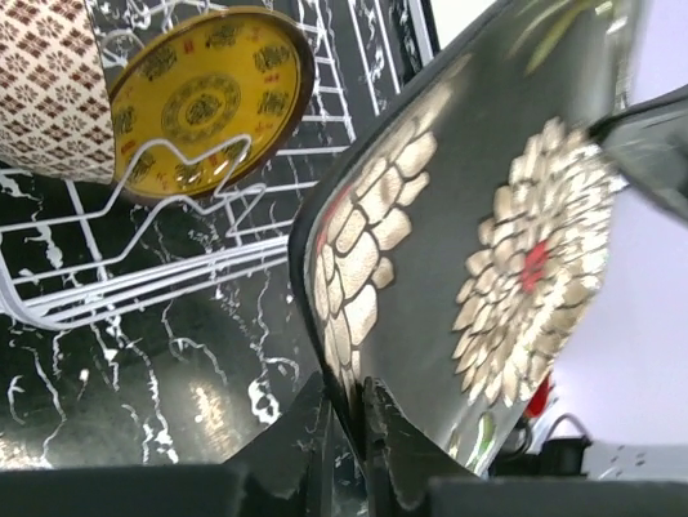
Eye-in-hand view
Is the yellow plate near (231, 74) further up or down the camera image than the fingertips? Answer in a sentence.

The yellow plate near (231, 74) is further up in the camera image.

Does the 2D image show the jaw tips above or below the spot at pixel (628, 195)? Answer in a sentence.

In the 2D image, the jaw tips are below the spot at pixel (628, 195).

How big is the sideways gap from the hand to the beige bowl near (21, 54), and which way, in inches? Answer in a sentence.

The left/right displacement of the beige bowl near (21, 54) relative to the tool tip is 5.2 inches to the left.

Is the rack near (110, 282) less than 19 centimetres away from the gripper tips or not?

no

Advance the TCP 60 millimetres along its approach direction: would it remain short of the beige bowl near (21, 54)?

yes

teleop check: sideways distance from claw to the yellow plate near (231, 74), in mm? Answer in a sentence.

To line the gripper up with the yellow plate near (231, 74), it needs to move 78 millimetres to the left.

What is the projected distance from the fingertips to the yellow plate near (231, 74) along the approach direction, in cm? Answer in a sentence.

Depth-wise, along the approach, the yellow plate near (231, 74) lies in front of the fingers by 22.6 centimetres.

